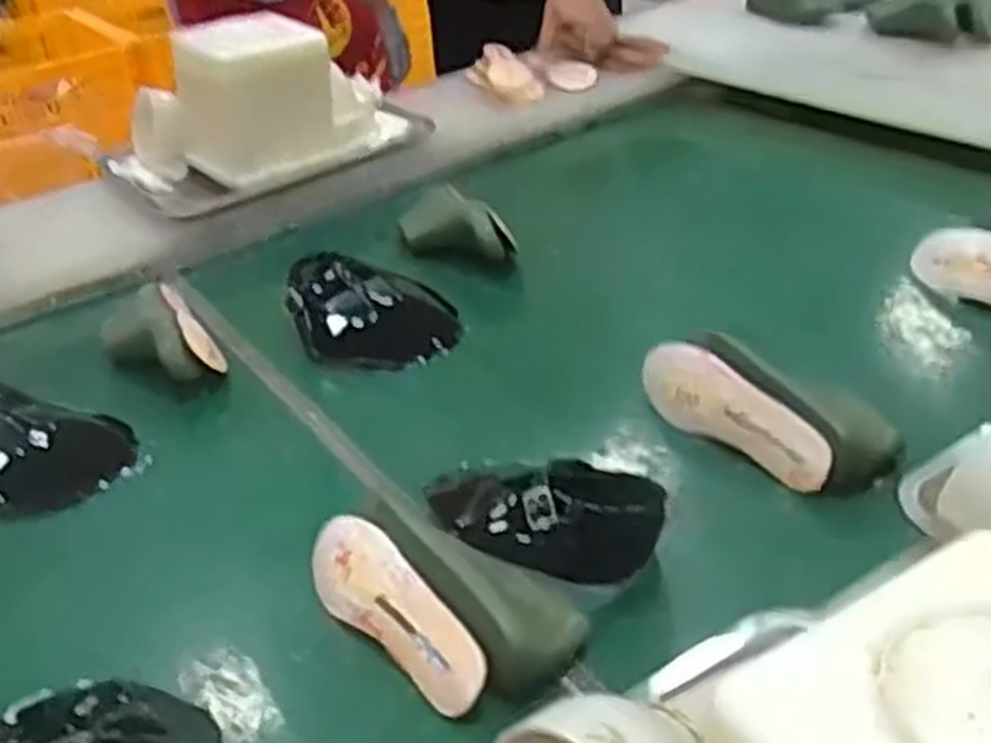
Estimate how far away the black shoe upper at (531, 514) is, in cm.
67.0
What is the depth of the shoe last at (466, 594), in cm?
66.1
